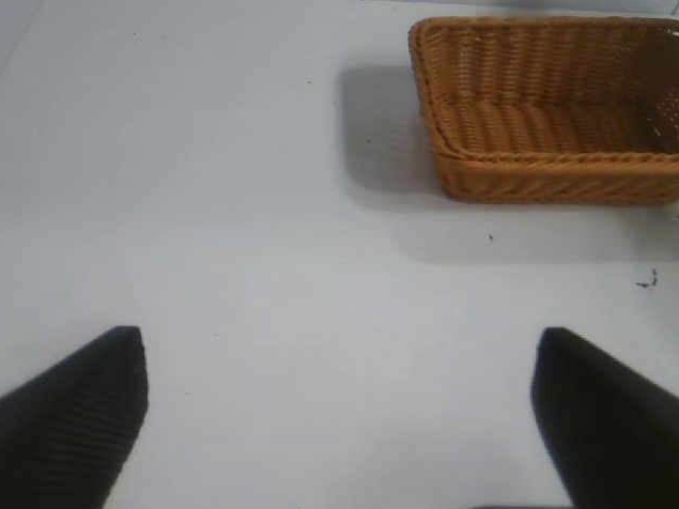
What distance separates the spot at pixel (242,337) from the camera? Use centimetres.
36.3cm
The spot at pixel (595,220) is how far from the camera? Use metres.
0.426m
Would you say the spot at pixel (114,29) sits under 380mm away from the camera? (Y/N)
N
